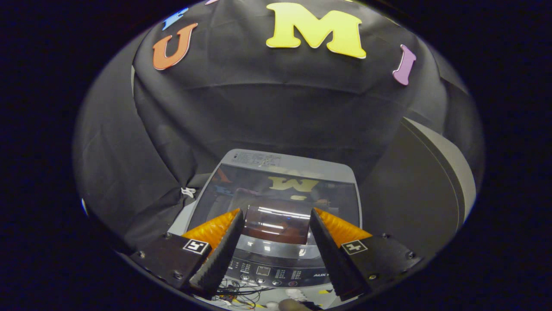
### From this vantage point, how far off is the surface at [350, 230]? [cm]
8.9 centimetres

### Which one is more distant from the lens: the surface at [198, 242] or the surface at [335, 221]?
The surface at [335, 221]

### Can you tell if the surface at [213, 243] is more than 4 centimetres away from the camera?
Yes

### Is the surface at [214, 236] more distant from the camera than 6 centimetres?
Yes

